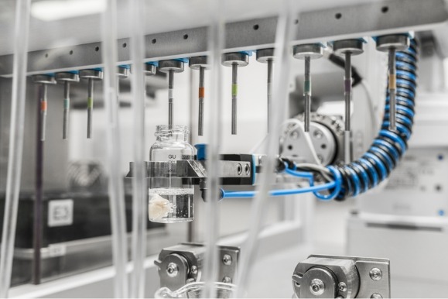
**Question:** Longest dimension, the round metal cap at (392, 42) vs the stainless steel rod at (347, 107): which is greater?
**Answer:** the stainless steel rod

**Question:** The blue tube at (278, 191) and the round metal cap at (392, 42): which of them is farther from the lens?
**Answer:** the blue tube

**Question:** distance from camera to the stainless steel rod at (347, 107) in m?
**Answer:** around 0.603 m

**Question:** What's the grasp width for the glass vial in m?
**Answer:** around 0.033 m

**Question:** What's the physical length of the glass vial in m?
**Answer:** around 0.080 m

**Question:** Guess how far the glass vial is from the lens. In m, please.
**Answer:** around 0.590 m

